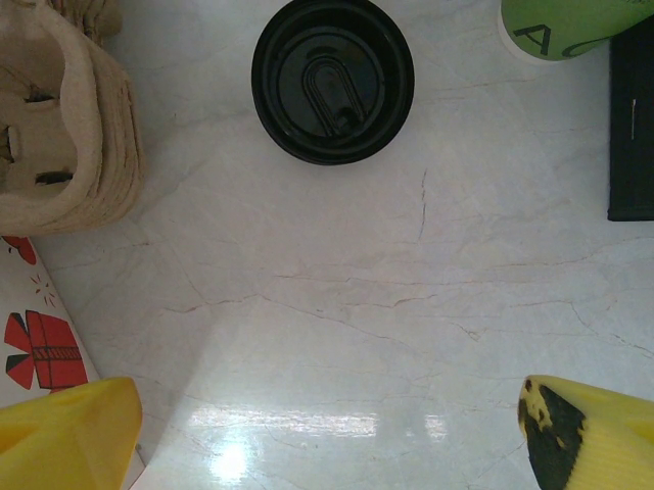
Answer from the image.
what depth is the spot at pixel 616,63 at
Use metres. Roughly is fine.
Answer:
0.24 m.
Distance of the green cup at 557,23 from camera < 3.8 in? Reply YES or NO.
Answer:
NO.
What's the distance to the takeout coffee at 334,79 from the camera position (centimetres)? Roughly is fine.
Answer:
23 cm.
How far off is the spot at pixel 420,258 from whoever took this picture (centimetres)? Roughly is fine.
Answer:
26 cm.
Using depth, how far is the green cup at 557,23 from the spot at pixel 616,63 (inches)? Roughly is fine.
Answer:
3 in.
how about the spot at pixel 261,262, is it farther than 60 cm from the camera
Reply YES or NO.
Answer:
NO.
